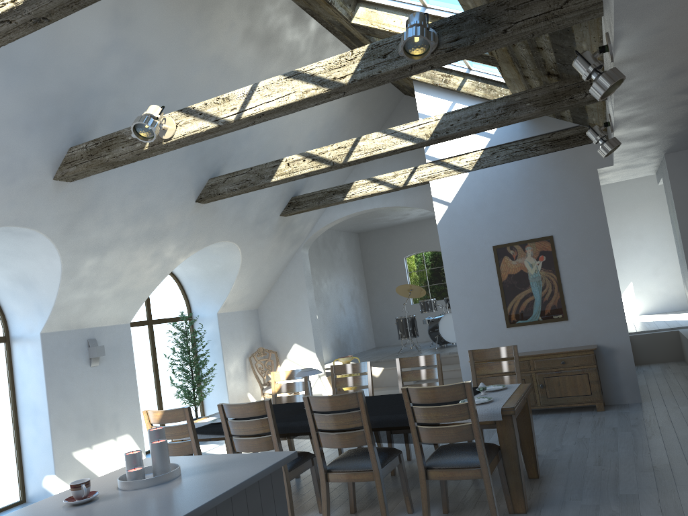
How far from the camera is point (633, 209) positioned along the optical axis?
501 inches

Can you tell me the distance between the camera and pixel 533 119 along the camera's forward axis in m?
7.41

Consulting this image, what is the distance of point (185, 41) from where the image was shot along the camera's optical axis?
5427 mm

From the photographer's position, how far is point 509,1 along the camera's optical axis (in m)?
3.68

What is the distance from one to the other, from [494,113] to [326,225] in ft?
15.6

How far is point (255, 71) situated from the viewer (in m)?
6.42

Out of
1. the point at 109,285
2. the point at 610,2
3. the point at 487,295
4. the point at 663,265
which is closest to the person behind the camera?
the point at 610,2

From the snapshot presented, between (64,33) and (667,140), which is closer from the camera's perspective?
(64,33)

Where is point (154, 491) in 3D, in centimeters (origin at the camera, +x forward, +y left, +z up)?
(273, 87, -107)

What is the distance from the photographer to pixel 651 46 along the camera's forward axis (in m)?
3.36

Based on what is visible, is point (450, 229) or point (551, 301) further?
point (450, 229)

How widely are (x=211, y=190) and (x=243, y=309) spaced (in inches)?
138

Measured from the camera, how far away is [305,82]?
4264mm

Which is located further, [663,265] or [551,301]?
[663,265]

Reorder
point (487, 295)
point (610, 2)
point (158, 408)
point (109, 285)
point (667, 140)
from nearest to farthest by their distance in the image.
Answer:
point (610, 2) < point (667, 140) < point (109, 285) < point (487, 295) < point (158, 408)

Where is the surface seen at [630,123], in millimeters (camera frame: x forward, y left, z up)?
(5099, -2452, 1147)

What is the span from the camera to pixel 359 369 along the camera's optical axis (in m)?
6.22

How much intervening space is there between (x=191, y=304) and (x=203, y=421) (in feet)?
14.2

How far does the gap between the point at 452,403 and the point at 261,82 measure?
2.80 m

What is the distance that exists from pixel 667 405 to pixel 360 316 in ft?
28.3

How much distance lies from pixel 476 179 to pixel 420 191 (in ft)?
5.58

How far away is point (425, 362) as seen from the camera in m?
5.93

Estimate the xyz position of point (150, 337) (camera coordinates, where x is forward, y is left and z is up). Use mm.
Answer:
(8755, 2848, -1170)
